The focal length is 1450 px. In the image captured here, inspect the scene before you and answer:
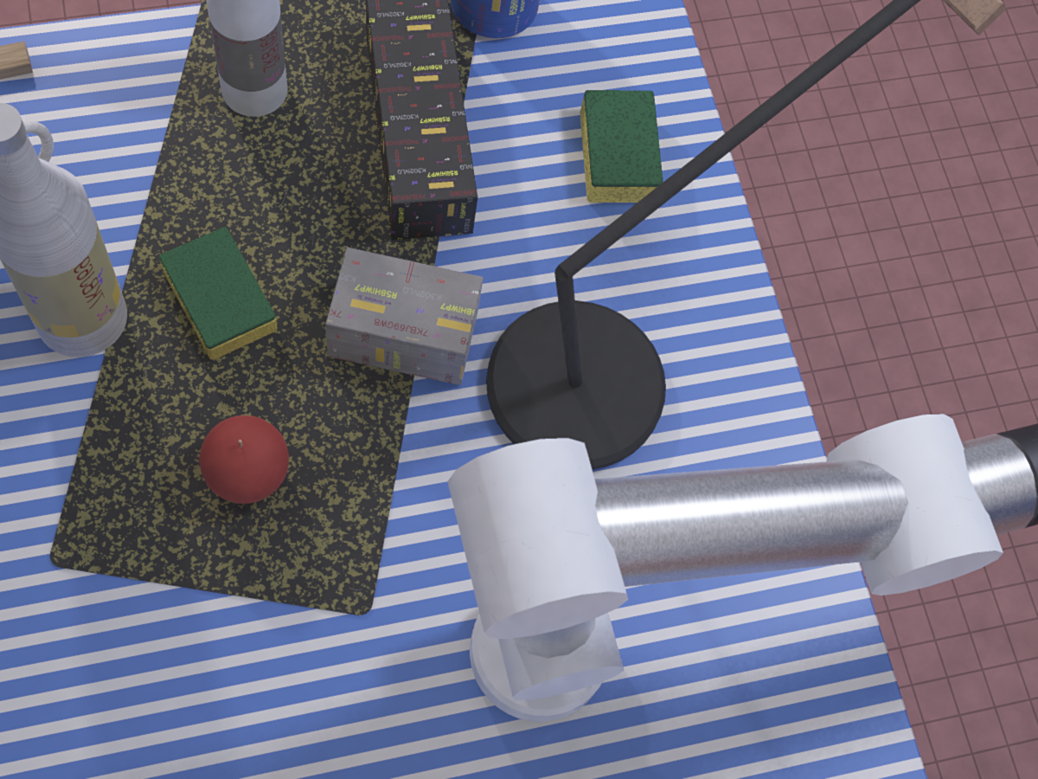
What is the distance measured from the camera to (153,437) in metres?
1.195

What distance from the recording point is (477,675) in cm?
112.8

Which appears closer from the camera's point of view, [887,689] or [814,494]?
[814,494]

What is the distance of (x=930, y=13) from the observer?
7.864 ft

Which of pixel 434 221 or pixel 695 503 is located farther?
pixel 434 221

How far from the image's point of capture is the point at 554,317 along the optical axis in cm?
125.4

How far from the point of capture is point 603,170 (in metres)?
1.294

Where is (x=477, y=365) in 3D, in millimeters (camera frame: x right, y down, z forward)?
(-35, -21, 1249)

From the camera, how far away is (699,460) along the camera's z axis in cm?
123.6

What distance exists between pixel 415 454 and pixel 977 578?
111.6 centimetres

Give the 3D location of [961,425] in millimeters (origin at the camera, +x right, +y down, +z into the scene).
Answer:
(647, 53, 2117)

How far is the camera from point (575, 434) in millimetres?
1215

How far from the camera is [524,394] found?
122.4cm

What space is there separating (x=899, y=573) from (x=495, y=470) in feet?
0.865

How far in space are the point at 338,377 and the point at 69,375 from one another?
0.733 ft

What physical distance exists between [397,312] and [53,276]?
0.270m

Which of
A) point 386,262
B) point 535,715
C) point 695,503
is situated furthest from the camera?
point 386,262
